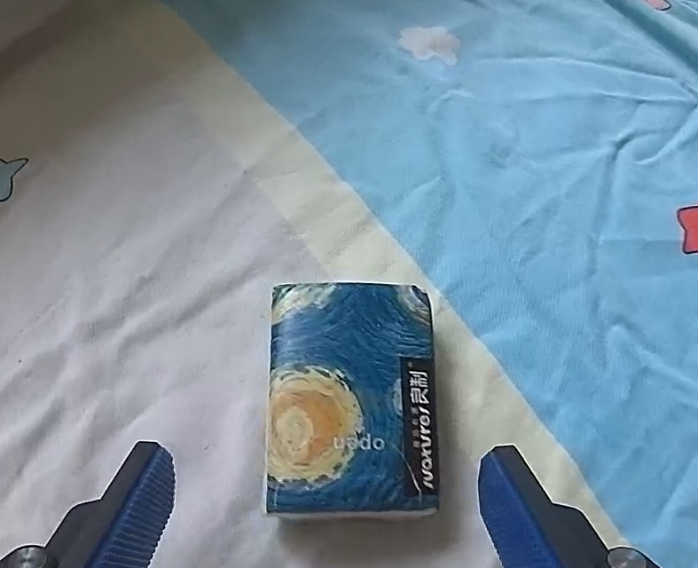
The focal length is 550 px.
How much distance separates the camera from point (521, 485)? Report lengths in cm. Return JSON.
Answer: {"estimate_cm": 9.9}
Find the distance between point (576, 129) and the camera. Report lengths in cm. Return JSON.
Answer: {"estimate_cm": 20.6}
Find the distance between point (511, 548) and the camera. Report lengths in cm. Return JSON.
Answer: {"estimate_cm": 9.7}
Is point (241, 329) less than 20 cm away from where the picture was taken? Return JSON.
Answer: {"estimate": true}
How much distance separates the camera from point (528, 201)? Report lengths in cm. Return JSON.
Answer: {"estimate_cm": 18.9}
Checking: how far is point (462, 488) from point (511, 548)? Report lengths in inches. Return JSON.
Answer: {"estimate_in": 2.0}
